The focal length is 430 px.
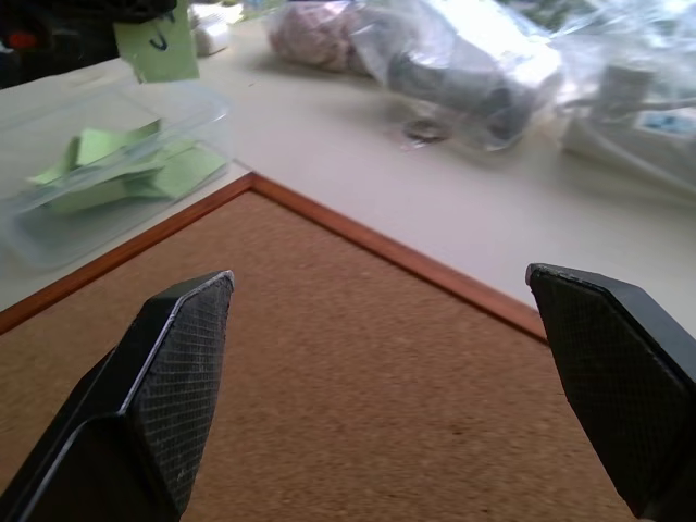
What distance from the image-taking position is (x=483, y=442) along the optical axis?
196 mm

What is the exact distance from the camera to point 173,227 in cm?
32.8

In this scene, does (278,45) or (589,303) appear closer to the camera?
(589,303)

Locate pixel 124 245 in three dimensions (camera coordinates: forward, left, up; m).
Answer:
(0.315, 0.162, 0.011)

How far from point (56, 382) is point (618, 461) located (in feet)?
0.86

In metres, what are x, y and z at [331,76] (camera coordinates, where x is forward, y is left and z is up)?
(0.548, 0.016, 0.236)

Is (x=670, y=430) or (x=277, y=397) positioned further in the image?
(x=277, y=397)

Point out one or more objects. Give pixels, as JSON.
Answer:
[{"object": "clear box", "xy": [64, 222]}]

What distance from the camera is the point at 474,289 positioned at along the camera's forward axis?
0.27 m

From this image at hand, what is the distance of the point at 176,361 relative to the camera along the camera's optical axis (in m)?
0.07

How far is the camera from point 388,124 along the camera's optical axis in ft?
1.46

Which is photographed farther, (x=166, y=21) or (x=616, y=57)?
(x=616, y=57)

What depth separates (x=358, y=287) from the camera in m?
0.27

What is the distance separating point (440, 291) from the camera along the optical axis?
0.876ft

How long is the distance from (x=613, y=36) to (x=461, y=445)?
0.36m

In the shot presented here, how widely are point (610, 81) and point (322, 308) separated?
0.30 meters

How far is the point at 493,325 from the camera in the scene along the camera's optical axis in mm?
246

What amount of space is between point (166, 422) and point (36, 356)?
240mm
